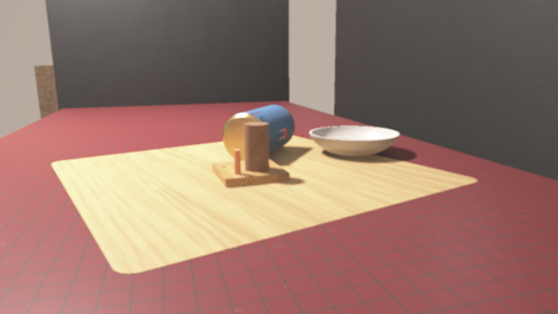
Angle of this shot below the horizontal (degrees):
13
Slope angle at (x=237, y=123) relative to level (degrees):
89
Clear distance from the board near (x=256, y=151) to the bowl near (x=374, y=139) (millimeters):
83
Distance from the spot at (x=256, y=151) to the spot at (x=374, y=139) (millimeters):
174
